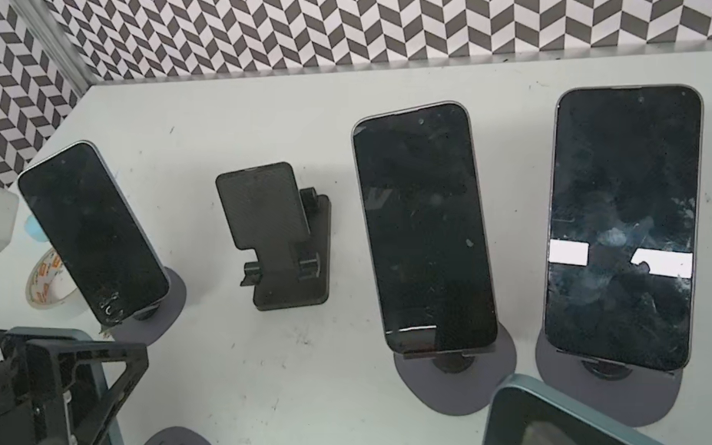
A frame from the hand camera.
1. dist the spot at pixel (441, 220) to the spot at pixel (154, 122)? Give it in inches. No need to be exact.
around 20 inches
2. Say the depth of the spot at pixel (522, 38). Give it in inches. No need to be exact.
around 23 inches
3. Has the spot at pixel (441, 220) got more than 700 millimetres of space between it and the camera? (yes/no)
no
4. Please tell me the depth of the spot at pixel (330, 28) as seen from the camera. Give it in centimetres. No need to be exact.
around 62 centimetres
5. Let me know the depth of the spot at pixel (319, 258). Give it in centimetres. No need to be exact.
around 47 centimetres
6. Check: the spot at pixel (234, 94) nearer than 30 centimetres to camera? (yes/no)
no
